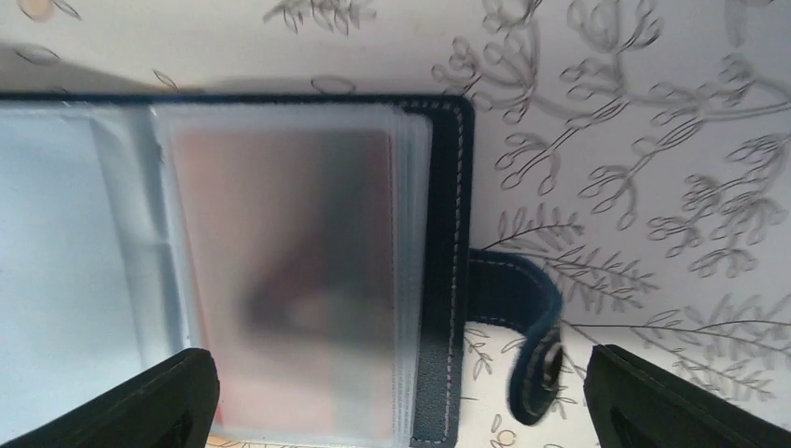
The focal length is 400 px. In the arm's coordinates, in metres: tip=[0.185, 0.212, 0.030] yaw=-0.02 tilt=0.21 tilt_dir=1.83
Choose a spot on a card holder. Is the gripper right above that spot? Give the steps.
Card holder: pixel (484, 287)
Going straight down, the gripper lands at: (411, 325)
Offset right in the image ≈ 0.021 m
Offset up in the image ≈ 0.011 m
Image right, in the arm's axes = (cos(yaw), sin(yaw)) = (cos(-0.02), sin(-0.02)) = (1.000, -0.020)
Image up, in the arm's axes = (-sin(yaw), cos(yaw)) = (0.020, 1.000)
Move = offset right × image right + offset up × image up = 0.021 × (1.000, -0.020) + 0.011 × (0.020, 1.000) = (0.021, 0.011) m
New position = tip + move = (0.185, 0.212) + (0.021, 0.011) = (0.206, 0.223) m
Distance to move = √(0.021² + 0.011²) = 0.024 m
Lined up (within 0.02 m)? 0.024 ≥ 0.02, so no
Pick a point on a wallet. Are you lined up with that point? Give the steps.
Wallet: pixel (182, 196)
Going straight down, the gripper lands at: (411, 325)
Offset right in the image ≈ -0.064 m
Offset up in the image ≈ 0.039 m
Image right, in the arm's axes = (cos(yaw), sin(yaw)) = (cos(-0.02), sin(-0.02)) = (1.000, -0.020)
Image up, in the arm's axes = (-sin(yaw), cos(yaw)) = (0.020, 1.000)
Move = offset right × image right + offset up × image up = -0.064 × (1.000, -0.020) + 0.039 × (0.020, 1.000) = (-0.063, 0.040) m
New position = tip + move = (0.185, 0.212) + (-0.063, 0.040) = (0.122, 0.252) m
Distance to move = √((-0.063)² + 0.040²) = 0.075 m
Lined up (within 0.02 m)? 0.075 ≥ 0.02, so no
